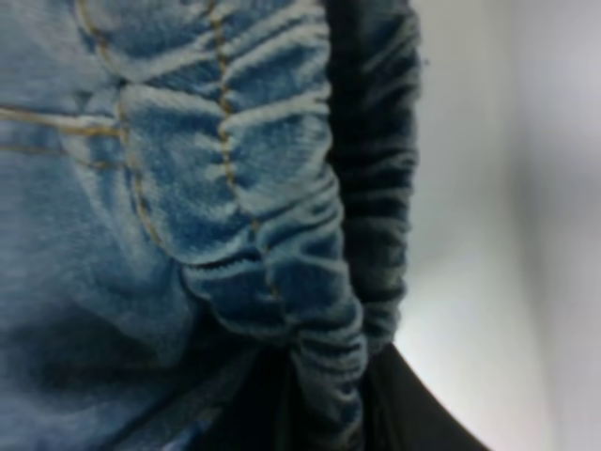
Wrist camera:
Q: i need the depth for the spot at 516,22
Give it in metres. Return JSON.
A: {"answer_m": 0.216}
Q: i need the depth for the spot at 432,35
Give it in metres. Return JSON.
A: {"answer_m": 0.218}
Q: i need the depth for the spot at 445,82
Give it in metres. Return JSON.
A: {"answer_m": 0.225}
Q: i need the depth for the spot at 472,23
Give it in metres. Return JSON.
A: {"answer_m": 0.223}
